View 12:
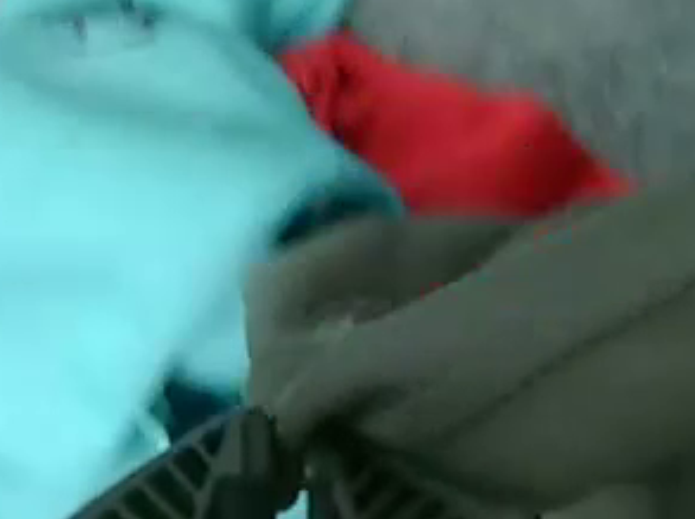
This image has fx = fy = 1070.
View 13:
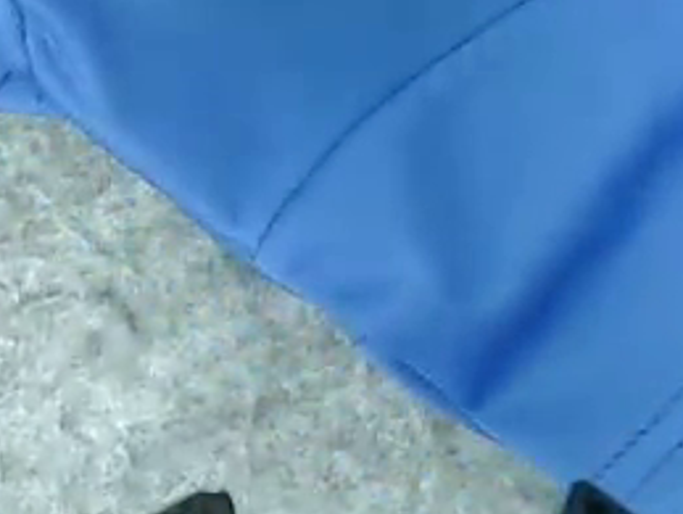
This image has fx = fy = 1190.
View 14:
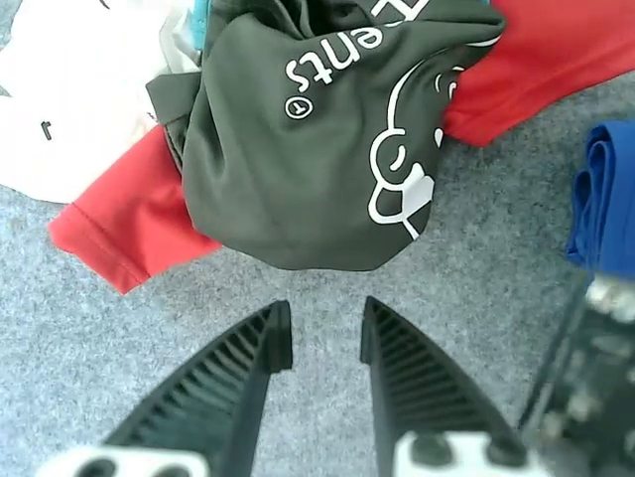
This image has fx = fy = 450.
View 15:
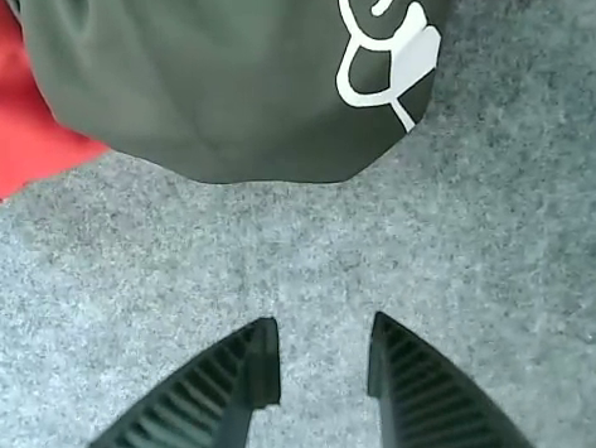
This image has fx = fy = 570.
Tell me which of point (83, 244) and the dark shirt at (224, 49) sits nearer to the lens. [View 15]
The dark shirt at (224, 49).
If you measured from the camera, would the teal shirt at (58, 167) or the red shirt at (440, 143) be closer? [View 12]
The teal shirt is closest.
